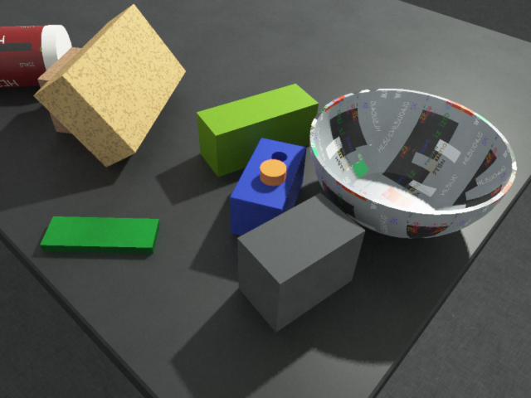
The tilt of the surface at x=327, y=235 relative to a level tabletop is 0 degrees.
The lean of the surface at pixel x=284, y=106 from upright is 90 degrees.
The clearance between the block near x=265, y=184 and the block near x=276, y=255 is 14mm.
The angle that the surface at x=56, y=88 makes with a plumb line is 0 degrees.
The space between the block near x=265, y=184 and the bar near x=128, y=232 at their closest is 61mm.
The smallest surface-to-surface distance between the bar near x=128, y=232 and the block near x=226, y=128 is 77mm.
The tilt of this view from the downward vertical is 45 degrees.
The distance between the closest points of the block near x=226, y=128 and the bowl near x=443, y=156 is 31mm.
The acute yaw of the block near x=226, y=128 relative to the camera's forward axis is 58 degrees.
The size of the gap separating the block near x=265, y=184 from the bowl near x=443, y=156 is 9mm.
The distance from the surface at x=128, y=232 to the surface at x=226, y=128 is 125mm.
